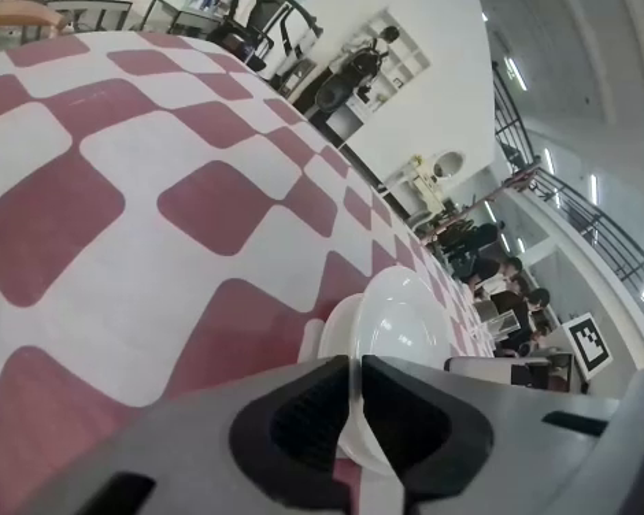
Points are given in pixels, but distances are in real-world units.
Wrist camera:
The distance of the spot at <496, 260> from the spot at <250, 230> is about 272 centimeters.
In camera coordinates, the spot at <250, 230> has a depth of 15 centimeters.
Seen from the camera, the spot at <425, 77> lies at a depth of 221 centimeters.
In camera coordinates, the spot at <496, 260> has a depth of 191 centimeters.
The distance between the lens and the spot at <292, 285> is 16 centimeters.
In terms of distance to the camera, between the spot at <241, 173> and the spot at <473, 119> the larger belongs to the spot at <473, 119>.
